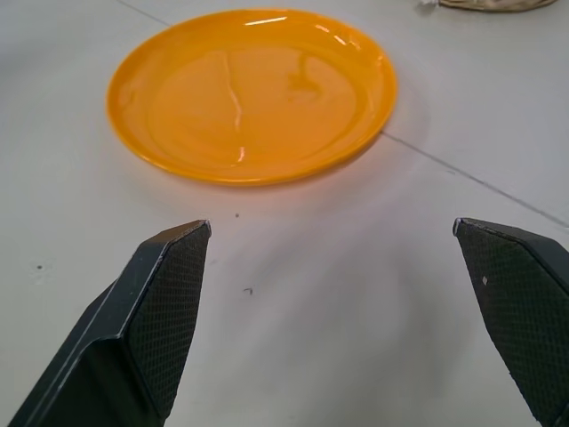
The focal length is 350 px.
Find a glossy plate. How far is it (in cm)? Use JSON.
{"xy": [254, 97], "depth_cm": 27.5}
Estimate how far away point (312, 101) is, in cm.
27.0
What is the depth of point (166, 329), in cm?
7.1
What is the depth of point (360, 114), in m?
0.248
